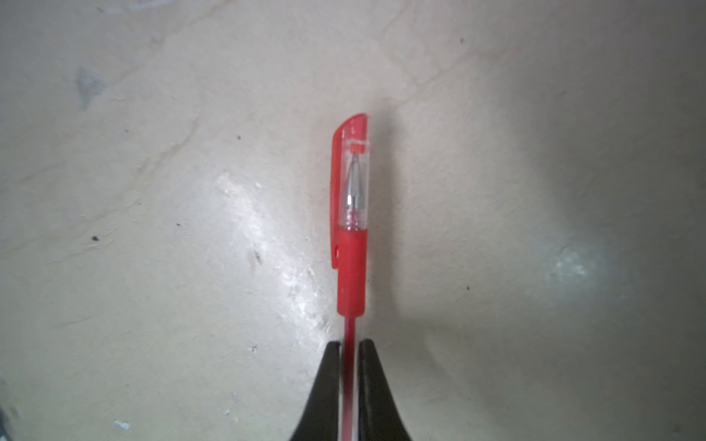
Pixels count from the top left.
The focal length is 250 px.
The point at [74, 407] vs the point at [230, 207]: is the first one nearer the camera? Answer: nope
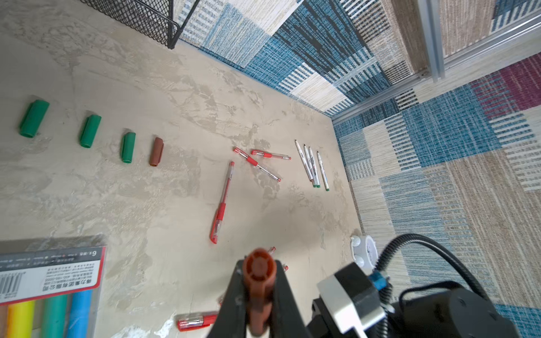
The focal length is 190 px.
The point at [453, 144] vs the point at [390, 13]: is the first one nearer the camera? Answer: nope
